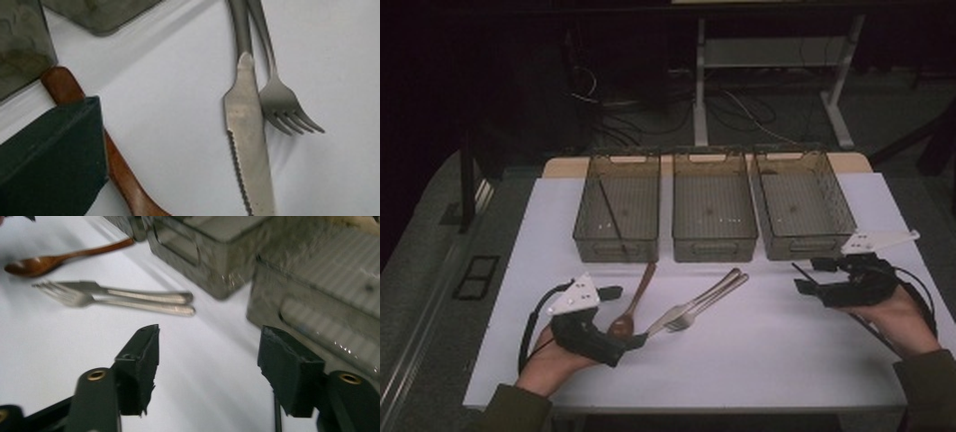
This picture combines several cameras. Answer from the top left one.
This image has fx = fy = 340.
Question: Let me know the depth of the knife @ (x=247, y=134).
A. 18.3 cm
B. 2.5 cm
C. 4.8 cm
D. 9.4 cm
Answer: A

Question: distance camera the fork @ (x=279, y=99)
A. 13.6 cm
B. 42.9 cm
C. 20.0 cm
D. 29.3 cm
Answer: C

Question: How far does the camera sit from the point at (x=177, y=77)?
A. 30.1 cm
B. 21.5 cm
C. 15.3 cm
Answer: B

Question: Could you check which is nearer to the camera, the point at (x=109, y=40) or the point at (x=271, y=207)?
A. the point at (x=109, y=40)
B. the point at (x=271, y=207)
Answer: B

